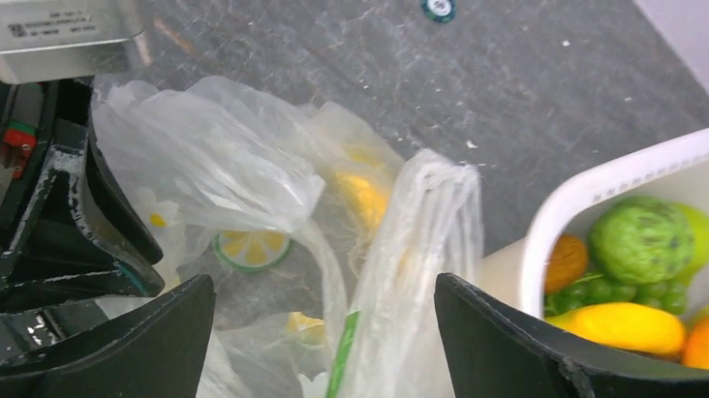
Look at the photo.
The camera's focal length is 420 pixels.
Question: If the photo were flipped horizontally, which side would the orange-yellow fake fruit located at (568, 261) be on, right or left?
(A) left
(B) right
Answer: A

Question: Rotate the picture 90 degrees clockwise: which edge, bottom or top, is the yellow fruit located at (625, 324) now closer to?
(A) bottom
(B) top
Answer: A

